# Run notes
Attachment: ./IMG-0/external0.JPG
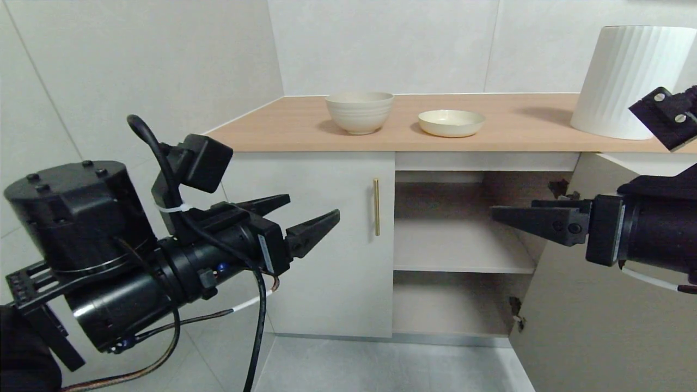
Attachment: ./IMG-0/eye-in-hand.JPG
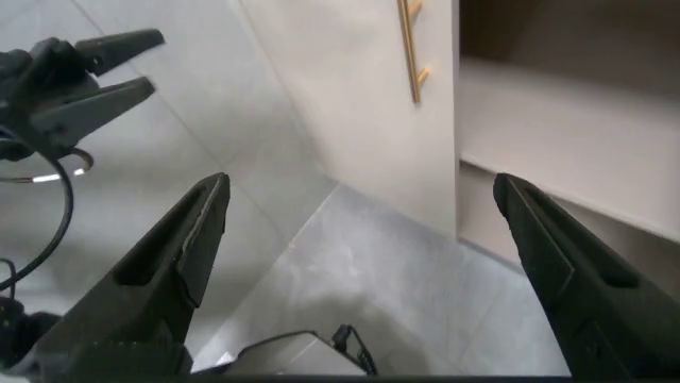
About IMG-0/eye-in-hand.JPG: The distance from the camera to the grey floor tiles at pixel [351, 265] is 98.4 cm.
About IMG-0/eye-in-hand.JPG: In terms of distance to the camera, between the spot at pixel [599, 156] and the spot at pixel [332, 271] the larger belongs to the spot at pixel [332, 271].
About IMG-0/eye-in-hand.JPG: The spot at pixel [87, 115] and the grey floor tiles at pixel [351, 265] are 80.0 cm apart.
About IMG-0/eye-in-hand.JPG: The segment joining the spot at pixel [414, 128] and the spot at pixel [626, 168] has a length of 32.5 cm.
